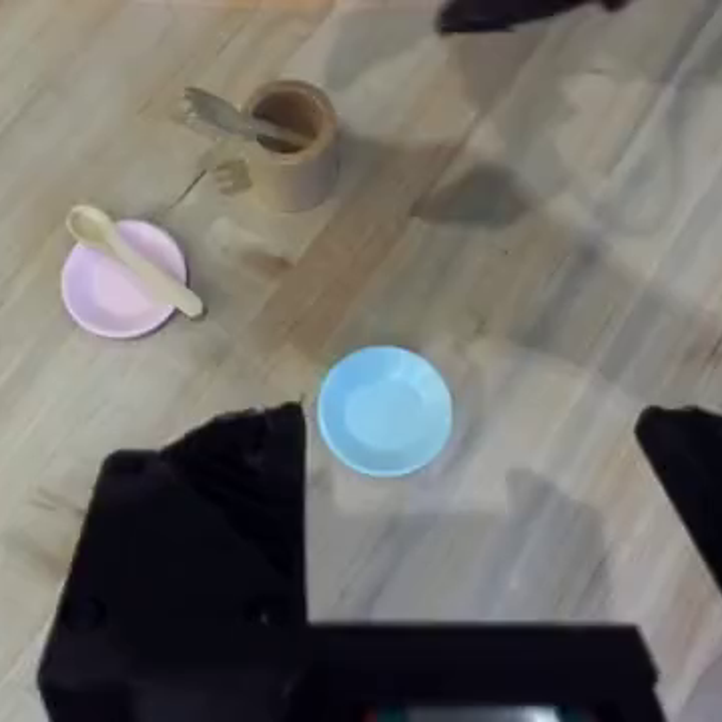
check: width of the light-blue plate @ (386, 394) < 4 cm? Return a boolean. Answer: False
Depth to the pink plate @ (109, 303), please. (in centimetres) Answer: 46.4
